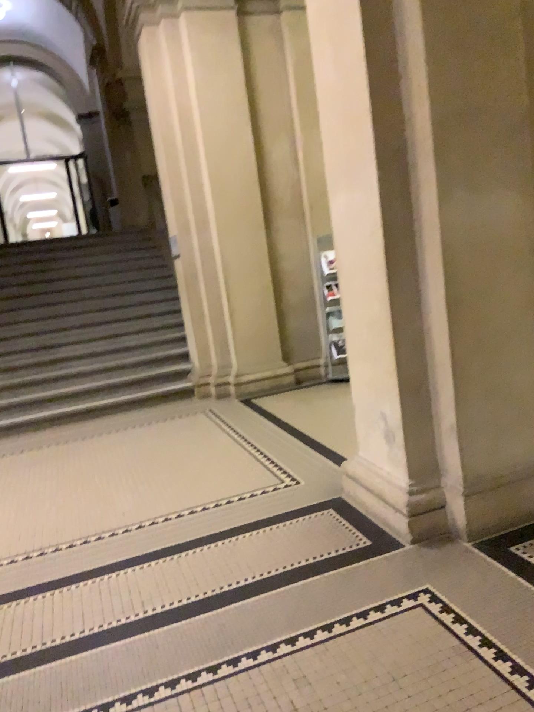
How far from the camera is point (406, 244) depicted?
112 inches

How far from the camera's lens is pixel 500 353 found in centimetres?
286

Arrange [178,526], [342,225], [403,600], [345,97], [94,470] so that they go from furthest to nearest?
[94,470] → [178,526] → [342,225] → [345,97] → [403,600]

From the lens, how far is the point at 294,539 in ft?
10.2

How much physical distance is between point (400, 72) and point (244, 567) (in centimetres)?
243

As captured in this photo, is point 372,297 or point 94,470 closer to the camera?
point 372,297

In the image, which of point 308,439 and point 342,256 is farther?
point 308,439

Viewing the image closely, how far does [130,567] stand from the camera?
3.03 m

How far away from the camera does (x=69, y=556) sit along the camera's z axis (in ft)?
10.6

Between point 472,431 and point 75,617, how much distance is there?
2034mm

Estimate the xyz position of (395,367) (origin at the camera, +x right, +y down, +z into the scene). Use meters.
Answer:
(0.63, 0.09, 2.89)

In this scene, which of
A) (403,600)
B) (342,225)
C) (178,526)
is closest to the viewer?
(403,600)

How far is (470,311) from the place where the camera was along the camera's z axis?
9.12 ft

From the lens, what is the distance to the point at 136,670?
2248 millimetres

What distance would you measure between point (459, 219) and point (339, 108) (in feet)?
2.72

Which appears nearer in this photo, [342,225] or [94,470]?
[342,225]

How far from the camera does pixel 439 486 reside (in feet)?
9.69

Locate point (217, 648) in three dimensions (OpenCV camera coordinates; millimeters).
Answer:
(-190, 1166, 2297)

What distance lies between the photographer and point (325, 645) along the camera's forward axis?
2.24 metres

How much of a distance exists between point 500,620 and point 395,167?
1.98 meters

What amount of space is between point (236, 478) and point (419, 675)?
2.20 metres

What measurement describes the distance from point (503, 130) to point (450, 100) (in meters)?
0.32

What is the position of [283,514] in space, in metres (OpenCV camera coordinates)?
(0.10, 0.96, 3.42)
